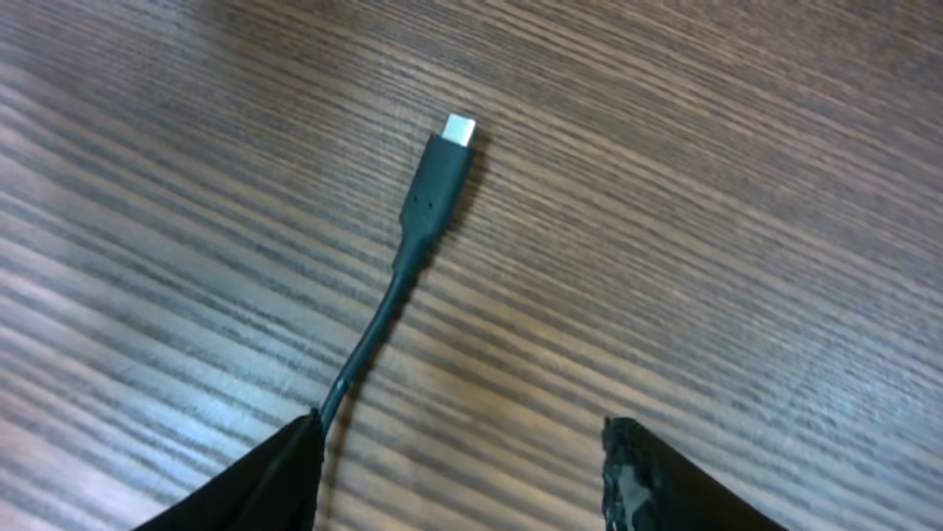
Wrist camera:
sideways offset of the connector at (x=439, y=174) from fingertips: Left: 0.7 cm.
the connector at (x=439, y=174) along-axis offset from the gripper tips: 4.3 cm.
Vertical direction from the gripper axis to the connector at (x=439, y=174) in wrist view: Up.
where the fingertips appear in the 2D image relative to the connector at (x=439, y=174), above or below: Below.
